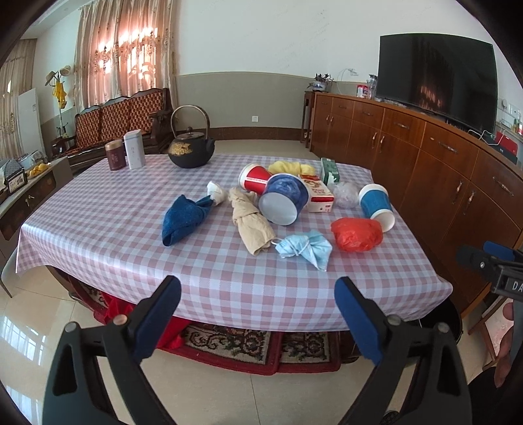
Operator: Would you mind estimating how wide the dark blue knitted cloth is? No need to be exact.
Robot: That'd be about 56 mm.
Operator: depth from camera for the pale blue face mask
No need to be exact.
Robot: That's 273 mm.
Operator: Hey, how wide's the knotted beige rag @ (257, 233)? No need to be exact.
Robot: Best guess: 42 mm.
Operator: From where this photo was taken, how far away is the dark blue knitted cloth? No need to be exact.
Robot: Around 307 mm.
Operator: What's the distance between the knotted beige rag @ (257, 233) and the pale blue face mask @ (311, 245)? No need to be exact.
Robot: 81 mm
